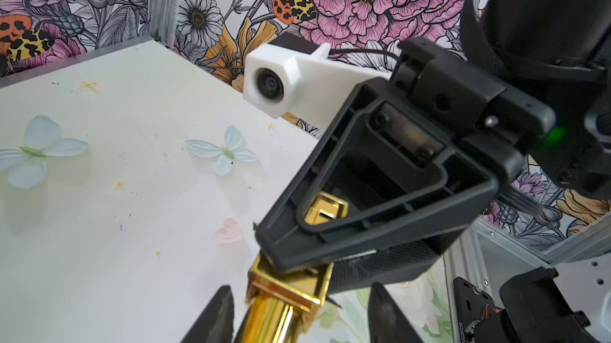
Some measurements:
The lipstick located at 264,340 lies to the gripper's left.
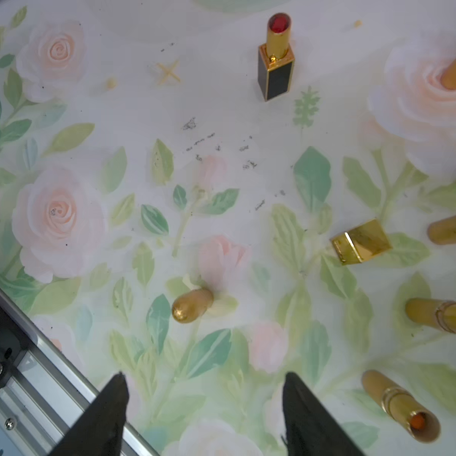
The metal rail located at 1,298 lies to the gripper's left.
